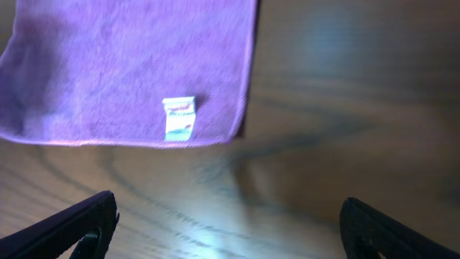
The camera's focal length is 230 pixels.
1. Where in 3D space is the small white label, relative to the camera? Use the camera axes x right, y down, z forward and give the answer in centimetres.
(-3.5, -1.6, 17.2)
